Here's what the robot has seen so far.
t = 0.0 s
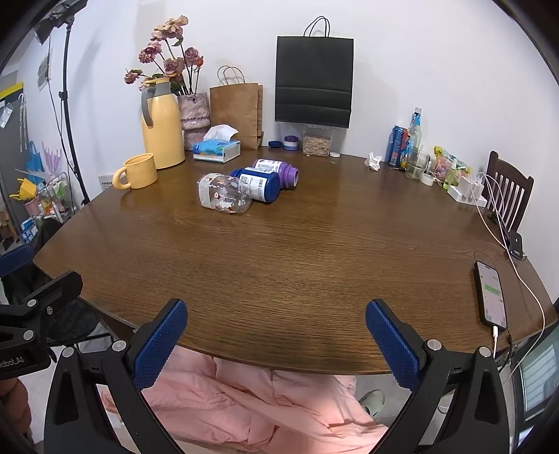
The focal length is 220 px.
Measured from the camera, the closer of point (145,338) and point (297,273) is point (145,338).
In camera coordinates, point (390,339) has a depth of 78mm.
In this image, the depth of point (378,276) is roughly 289mm.
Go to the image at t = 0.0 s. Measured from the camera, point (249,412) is 178mm away.
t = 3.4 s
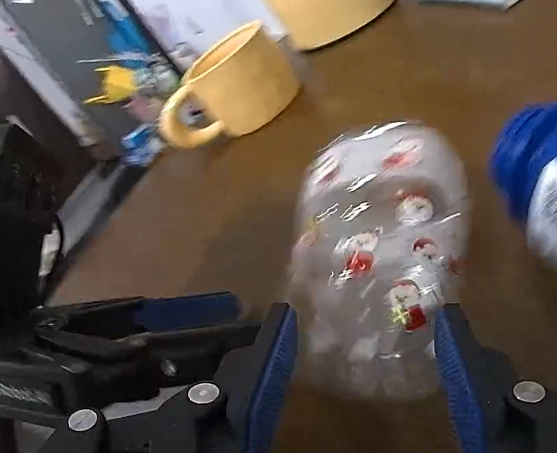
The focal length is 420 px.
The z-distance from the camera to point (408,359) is 131mm.
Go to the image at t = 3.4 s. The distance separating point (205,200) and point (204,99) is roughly 98mm.
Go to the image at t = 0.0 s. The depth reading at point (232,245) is 333mm.
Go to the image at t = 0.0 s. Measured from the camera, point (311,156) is 725mm away.
